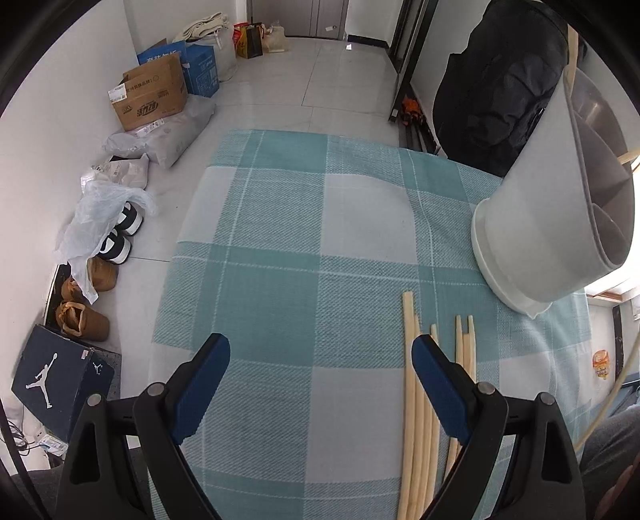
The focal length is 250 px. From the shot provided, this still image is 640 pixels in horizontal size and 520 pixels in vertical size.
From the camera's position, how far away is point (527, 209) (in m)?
0.108

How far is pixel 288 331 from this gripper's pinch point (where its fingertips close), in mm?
21

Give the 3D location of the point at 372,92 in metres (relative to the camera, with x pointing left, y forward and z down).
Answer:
(-0.271, 0.994, -0.928)

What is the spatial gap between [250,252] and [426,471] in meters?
0.187

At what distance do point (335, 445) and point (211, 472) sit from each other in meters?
0.078

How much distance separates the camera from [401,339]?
0.477 feet

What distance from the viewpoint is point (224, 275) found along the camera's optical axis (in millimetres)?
149

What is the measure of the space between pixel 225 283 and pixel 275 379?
66 mm

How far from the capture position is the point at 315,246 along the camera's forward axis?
16.4 cm

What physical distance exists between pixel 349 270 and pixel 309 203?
0.059 metres

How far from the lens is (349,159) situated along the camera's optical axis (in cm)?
19.9

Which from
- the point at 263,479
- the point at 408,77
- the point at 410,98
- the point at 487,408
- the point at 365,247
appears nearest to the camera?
the point at 487,408

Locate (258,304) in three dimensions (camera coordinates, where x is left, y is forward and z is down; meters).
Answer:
(0.037, 0.145, 0.019)

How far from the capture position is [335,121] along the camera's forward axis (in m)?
0.854

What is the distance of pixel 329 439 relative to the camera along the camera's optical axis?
118 millimetres

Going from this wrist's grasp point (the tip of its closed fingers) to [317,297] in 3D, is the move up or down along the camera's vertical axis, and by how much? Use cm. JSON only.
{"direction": "up", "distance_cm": 2.0}

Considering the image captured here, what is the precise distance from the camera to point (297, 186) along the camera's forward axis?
7.15 inches

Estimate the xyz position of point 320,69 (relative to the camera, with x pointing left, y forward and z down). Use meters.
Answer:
(-0.005, 1.078, -1.193)

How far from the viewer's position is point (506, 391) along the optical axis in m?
0.132

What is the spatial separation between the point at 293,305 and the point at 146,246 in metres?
0.672

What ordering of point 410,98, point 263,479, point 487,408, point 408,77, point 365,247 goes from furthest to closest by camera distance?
point 410,98 > point 408,77 > point 365,247 > point 263,479 > point 487,408

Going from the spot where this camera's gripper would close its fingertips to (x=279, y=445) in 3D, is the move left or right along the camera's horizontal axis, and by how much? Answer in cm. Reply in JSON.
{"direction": "left", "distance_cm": 2.3}

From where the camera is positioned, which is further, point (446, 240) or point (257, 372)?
point (446, 240)

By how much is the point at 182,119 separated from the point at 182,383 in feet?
3.124

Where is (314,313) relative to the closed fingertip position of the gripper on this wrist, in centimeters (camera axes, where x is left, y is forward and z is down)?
(0.3, 1.6, -1.1)

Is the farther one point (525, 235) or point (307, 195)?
point (307, 195)

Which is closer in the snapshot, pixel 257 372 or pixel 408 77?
pixel 257 372
